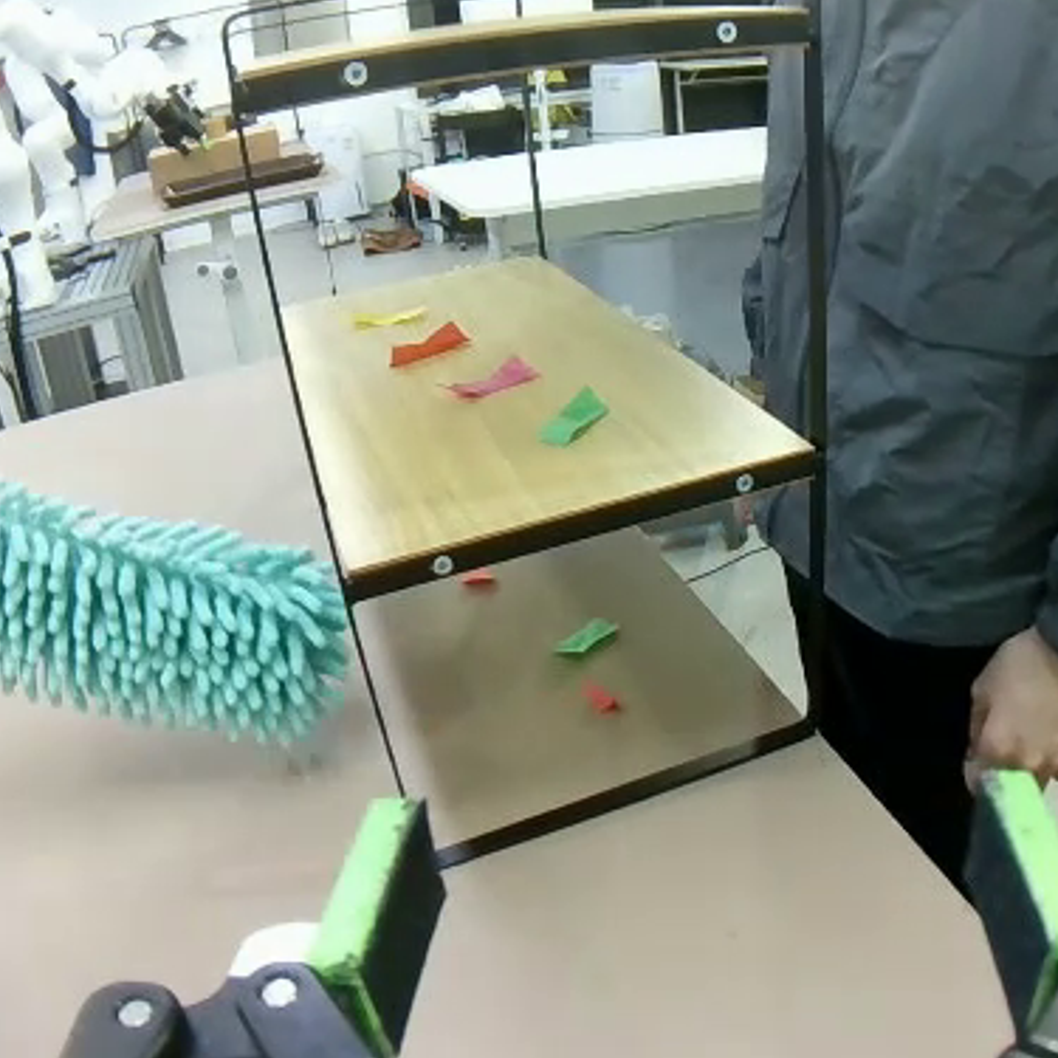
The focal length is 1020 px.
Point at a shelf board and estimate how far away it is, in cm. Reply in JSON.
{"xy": [430, 478], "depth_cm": 43.5}
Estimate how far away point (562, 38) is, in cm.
32.5
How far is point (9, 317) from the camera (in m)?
1.91
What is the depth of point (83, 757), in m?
0.52
